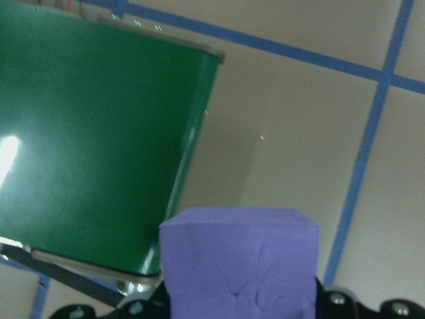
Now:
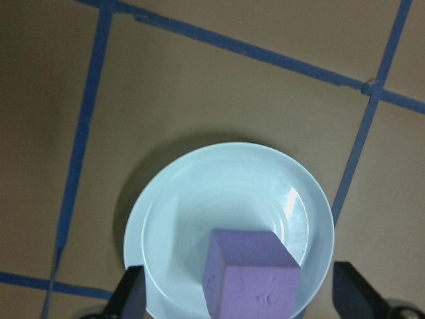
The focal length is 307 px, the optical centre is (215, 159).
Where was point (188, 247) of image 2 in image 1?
out of view
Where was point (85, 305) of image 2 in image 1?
out of view
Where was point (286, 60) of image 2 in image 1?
out of view
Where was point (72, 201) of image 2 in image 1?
out of view
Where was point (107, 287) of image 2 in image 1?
out of view
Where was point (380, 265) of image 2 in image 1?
out of view
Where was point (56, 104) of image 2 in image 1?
out of view
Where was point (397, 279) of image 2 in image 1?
out of view
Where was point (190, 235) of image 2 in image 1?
out of view
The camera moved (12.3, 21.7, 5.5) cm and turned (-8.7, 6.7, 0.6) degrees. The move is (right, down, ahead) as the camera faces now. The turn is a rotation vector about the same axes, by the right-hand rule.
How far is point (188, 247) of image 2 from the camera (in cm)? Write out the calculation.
In image 1: out of view, so can't triangulate
Depth by eye ≈ 28.1 cm
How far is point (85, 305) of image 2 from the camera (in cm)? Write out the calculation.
In image 1: out of view, so can't triangulate
Depth by eye ≈ 28.3 cm
